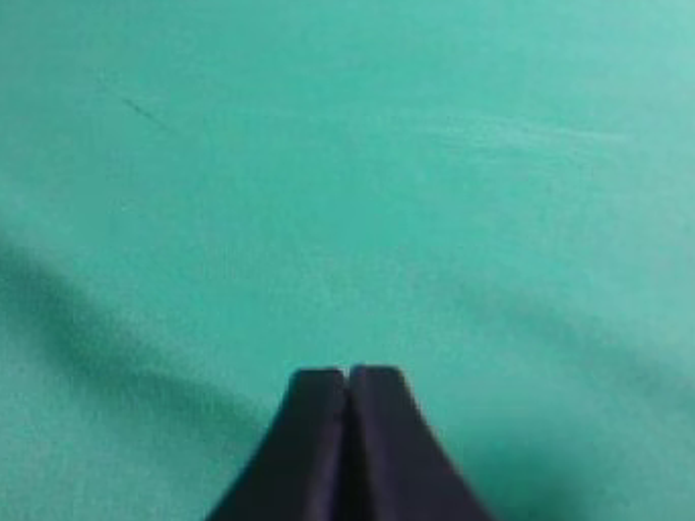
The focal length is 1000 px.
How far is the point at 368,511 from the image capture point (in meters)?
0.09

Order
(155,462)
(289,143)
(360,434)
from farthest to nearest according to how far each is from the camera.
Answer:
(289,143) > (155,462) > (360,434)

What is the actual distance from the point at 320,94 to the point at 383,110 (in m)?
0.02

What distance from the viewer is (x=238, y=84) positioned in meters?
0.35

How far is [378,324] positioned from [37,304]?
0.09m

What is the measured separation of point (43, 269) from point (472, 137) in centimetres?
14.8

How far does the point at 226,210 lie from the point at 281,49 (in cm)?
9.0

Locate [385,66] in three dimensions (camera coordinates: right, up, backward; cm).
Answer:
(1.4, 7.1, -36.3)

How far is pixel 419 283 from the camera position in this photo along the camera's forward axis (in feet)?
0.95

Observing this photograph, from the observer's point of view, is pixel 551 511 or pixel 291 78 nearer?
pixel 551 511

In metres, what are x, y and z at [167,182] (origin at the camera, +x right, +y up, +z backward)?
(-0.056, 0.024, -0.310)

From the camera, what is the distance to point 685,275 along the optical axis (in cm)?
30.3

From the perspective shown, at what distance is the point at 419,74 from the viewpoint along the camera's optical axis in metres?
0.36

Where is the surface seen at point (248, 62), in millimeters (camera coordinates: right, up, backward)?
(-36, 72, -358)

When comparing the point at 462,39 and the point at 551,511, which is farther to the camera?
the point at 462,39

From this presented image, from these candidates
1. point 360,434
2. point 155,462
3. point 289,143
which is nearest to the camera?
point 360,434

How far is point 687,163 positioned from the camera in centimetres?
34.1

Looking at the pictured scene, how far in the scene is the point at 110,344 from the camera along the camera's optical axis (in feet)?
0.86

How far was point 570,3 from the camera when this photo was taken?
40.5cm

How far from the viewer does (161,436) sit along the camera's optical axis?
0.803ft

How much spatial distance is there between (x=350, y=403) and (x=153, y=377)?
0.16m

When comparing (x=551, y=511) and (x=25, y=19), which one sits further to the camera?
(x=25, y=19)

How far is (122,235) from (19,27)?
11.8 cm
